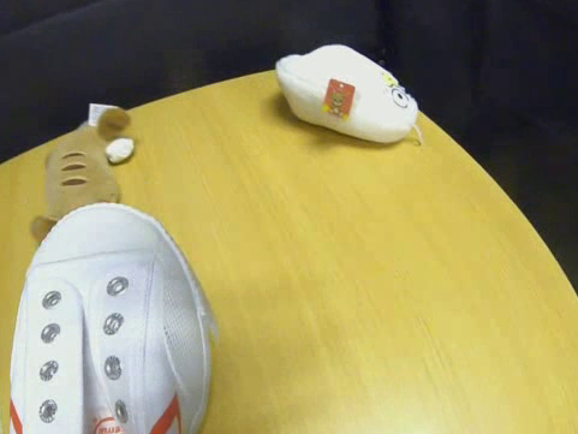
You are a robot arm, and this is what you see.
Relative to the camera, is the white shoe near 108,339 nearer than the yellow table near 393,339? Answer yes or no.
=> yes
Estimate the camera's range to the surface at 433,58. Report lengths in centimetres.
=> roughly 80.2 cm
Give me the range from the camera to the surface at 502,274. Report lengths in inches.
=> roughly 15.1 in
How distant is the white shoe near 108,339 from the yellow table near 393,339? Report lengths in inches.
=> roughly 11.0 in
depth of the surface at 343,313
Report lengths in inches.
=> roughly 14.3 in
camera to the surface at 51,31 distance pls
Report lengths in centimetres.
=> roughly 53.1 cm
